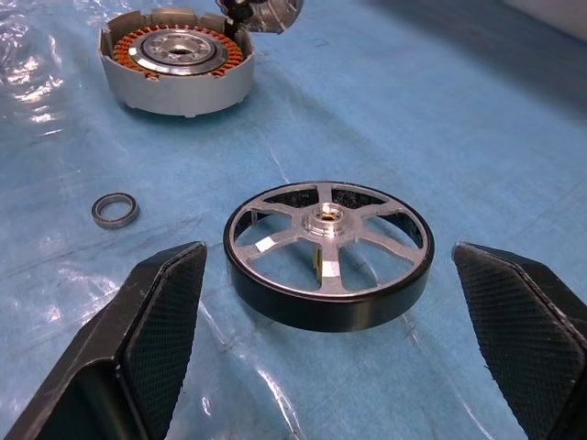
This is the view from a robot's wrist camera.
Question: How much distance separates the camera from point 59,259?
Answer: 0.153 m.

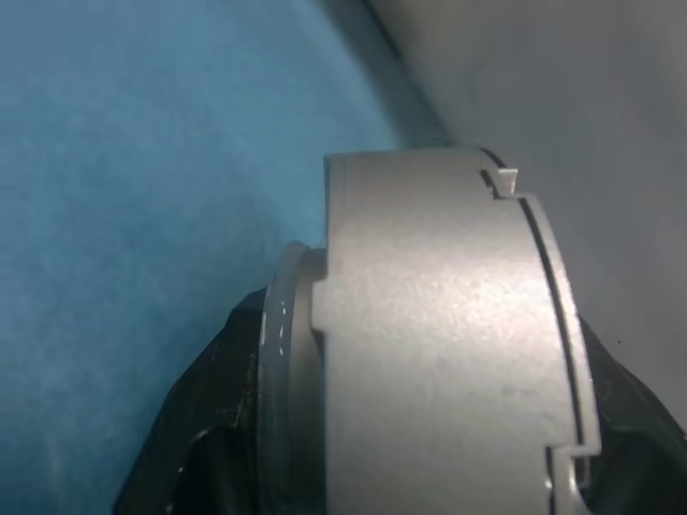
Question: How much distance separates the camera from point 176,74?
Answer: 0.161 m.

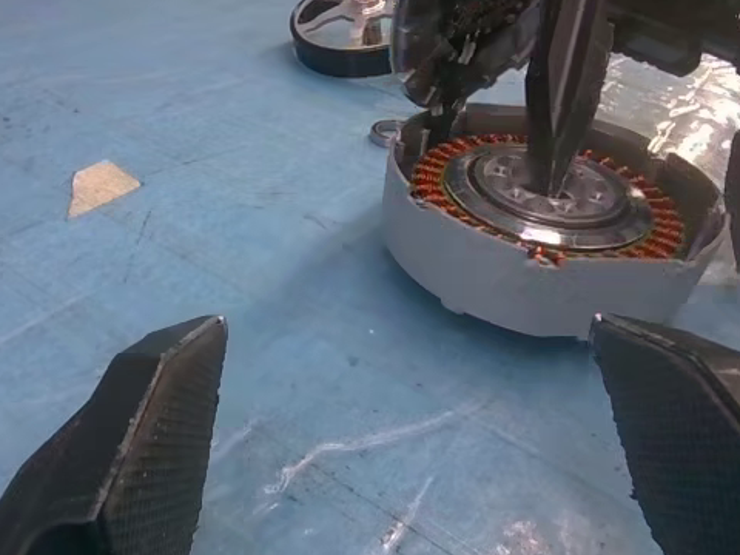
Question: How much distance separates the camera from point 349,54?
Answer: 0.297 m.

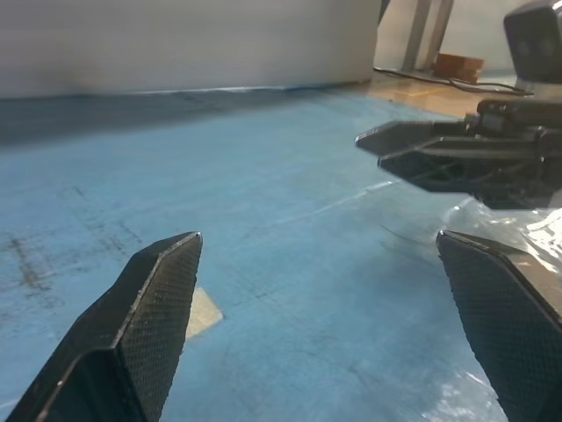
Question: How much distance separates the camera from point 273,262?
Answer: 0.201 m.

